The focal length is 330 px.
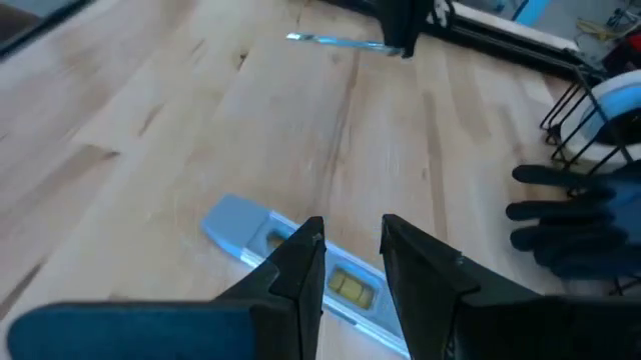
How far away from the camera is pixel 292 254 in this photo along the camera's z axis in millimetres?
76

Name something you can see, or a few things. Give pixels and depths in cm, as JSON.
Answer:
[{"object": "level bar", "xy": [345, 285], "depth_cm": 22.4}]

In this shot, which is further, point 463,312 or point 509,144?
point 509,144

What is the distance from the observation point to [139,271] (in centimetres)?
20.7

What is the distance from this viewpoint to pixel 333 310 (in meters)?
0.21

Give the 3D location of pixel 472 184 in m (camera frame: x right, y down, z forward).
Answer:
(0.155, 0.006, 0.331)

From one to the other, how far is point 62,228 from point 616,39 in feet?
12.79

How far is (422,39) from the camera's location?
1.672 feet

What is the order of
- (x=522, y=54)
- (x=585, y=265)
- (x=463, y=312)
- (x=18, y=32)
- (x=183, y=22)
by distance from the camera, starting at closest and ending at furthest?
(x=463, y=312) < (x=585, y=265) < (x=18, y=32) < (x=183, y=22) < (x=522, y=54)

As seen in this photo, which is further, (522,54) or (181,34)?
(522,54)

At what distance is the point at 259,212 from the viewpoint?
9.33 inches

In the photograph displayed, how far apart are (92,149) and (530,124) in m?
0.49

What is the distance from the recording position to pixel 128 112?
28.4 centimetres

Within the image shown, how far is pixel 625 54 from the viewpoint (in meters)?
1.92

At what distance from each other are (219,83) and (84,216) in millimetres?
180

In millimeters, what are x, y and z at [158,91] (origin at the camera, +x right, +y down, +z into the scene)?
(-154, -83, 308)

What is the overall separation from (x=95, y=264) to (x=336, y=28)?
413 mm

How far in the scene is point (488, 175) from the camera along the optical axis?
34.6cm
